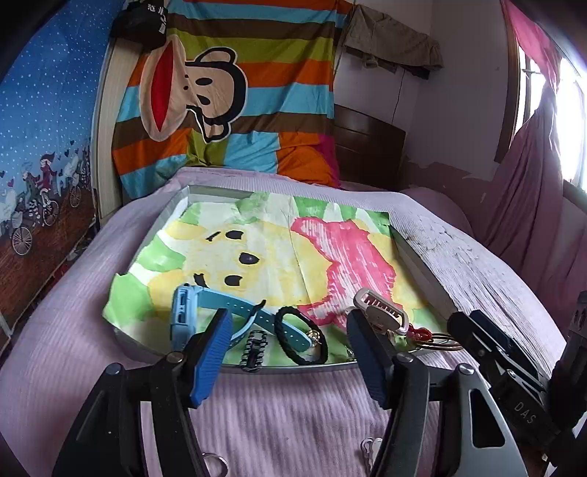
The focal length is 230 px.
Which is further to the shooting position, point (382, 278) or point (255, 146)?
point (255, 146)

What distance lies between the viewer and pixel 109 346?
0.113 m

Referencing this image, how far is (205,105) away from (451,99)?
1.576 metres

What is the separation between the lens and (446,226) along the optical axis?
17.17 inches

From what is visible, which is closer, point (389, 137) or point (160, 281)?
point (160, 281)

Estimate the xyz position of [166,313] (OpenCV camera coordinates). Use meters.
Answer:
(-0.100, 0.047, 0.160)

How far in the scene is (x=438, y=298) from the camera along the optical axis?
255 mm

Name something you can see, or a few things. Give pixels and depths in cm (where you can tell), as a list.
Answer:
- black braided cord bracelet (294, 338)
- light blue smartwatch (187, 316): 12.5 cm
- small dark link bracelet (253, 349)
- white rectangular clip (382, 312): 17.1 cm
- tray (422, 268): 29.4 cm

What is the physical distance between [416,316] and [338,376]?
0.482 ft

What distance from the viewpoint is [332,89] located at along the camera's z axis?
1185 mm

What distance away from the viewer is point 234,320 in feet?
0.578

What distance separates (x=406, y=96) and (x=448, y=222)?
3.804 ft

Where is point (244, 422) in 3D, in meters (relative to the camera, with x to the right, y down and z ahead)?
(-0.029, 0.108, 0.115)

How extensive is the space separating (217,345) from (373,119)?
174.2cm

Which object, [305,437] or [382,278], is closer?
[305,437]

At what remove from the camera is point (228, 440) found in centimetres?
10.2

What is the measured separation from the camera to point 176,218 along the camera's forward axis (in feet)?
0.834

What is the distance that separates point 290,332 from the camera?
0.538 ft
